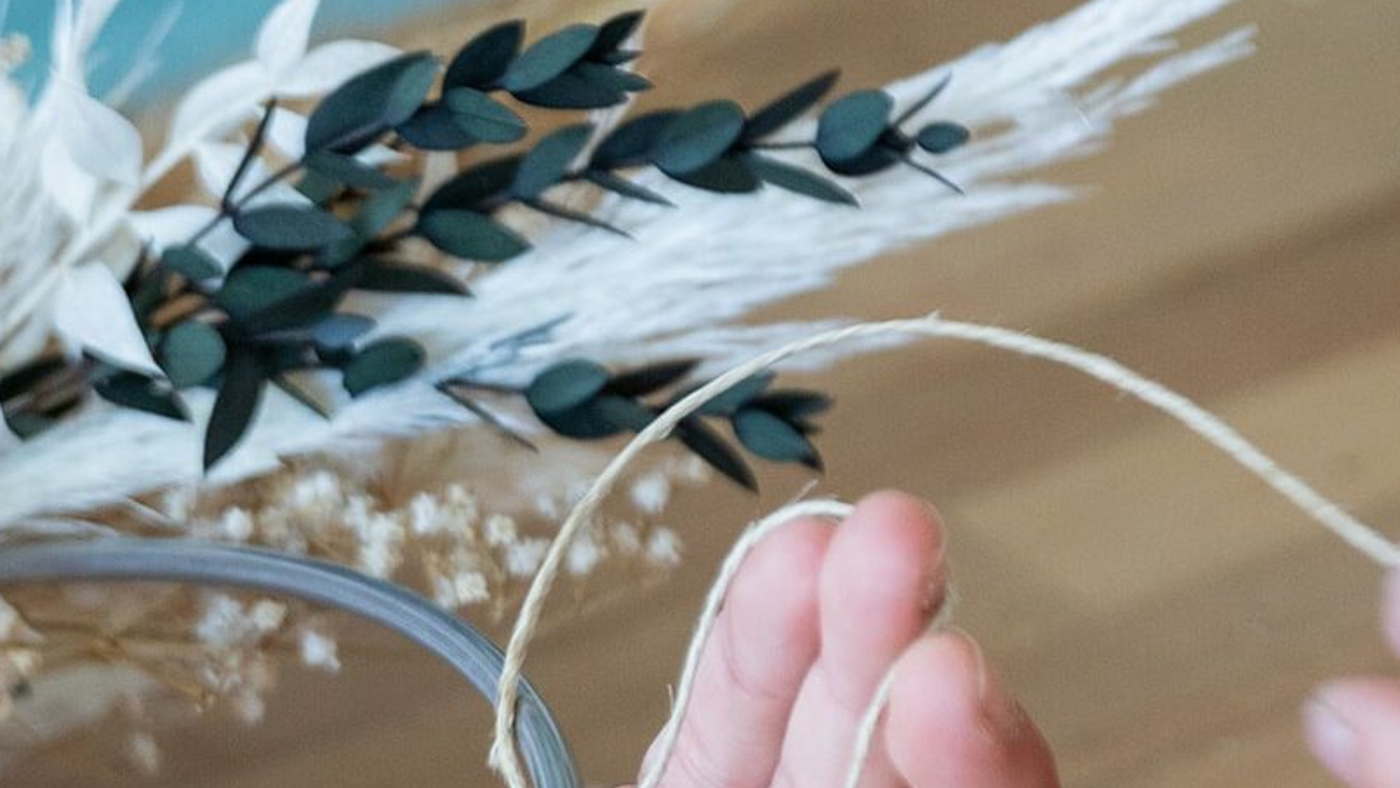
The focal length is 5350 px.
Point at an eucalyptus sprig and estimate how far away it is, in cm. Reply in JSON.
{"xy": [461, 213], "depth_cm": 84.5}
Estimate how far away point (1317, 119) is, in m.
1.16
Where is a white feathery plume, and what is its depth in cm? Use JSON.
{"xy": [700, 230], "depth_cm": 83.6}
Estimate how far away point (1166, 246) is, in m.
1.11
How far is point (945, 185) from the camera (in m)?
0.83
